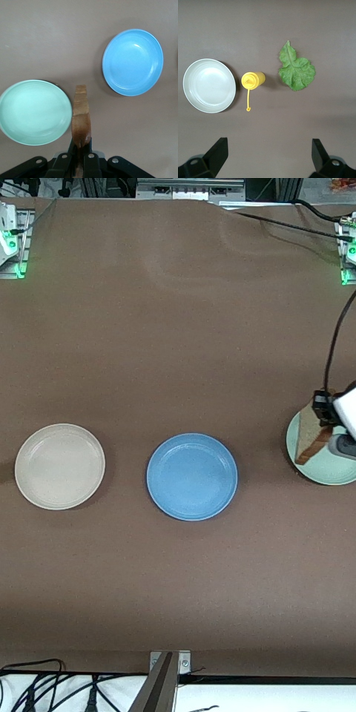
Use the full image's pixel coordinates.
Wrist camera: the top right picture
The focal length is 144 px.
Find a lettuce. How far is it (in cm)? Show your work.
Pixel: (296, 70)
Edge pixels: (279, 55), (309, 84)
Apparent size = √((309 - 279)² + (84 - 55)²) = 42 px
Physical size ≈ 14.4 cm
Distance = focal length · physical size / apparent size = 144 · 14.4 / 42 = 49.4 cm
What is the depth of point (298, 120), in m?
0.535
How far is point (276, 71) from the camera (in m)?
0.513
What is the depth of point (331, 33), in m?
0.480
